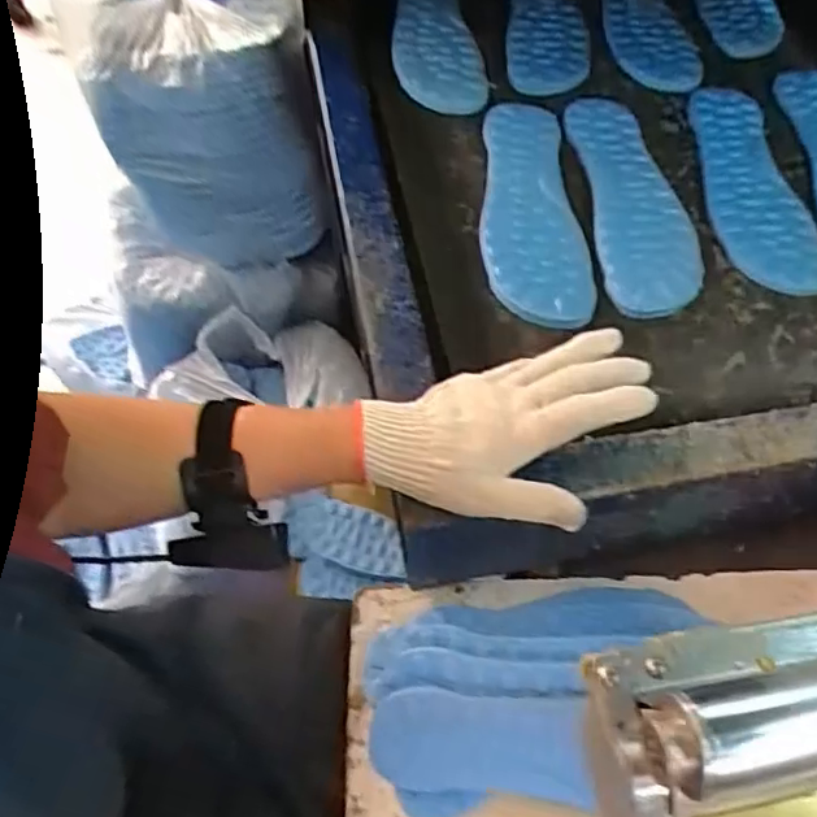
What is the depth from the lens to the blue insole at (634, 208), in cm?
62.6
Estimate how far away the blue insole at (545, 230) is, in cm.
61.1
